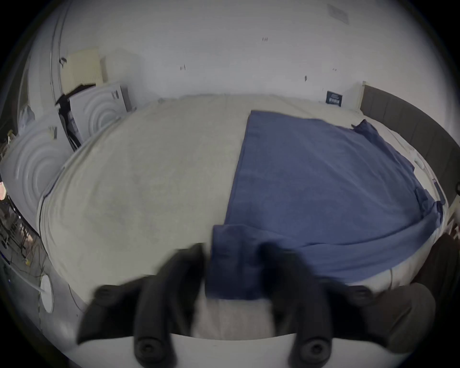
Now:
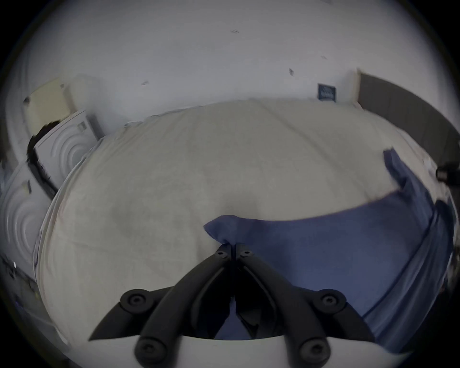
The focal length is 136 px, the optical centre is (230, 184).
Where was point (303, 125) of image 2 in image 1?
[310, 111]
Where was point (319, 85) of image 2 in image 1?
[328, 92]
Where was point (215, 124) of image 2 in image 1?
[249, 102]
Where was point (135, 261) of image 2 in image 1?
[212, 142]
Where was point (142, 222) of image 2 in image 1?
[214, 129]
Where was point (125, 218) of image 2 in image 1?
[197, 129]
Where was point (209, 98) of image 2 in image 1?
[237, 89]
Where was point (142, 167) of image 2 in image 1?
[201, 113]
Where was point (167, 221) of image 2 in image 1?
[234, 129]
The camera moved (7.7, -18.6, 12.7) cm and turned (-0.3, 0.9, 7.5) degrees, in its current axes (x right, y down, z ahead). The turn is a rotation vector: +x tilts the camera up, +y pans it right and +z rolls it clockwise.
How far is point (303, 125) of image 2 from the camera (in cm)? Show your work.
Same point in image 1: (310, 111)
Lens distortion: too large to triangulate
Estimated depth ≈ 36.4 cm
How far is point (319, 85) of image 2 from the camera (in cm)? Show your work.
Same point in image 1: (328, 92)
Lens distortion: too large to triangulate
Estimated depth ≈ 67.5 cm
